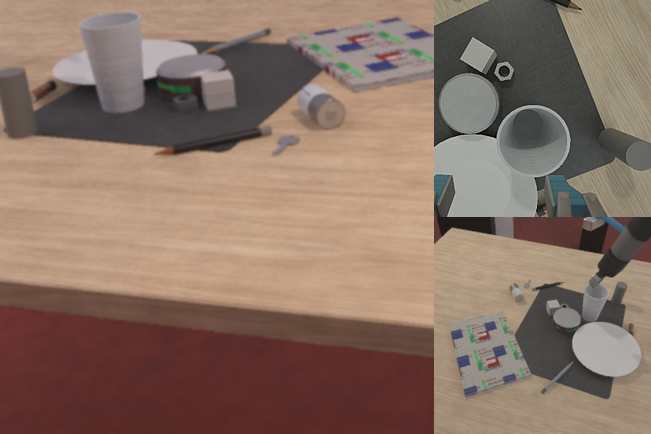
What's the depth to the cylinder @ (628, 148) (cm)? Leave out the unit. 23.2
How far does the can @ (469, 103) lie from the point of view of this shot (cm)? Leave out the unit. 24.0
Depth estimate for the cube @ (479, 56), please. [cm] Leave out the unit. 23.7
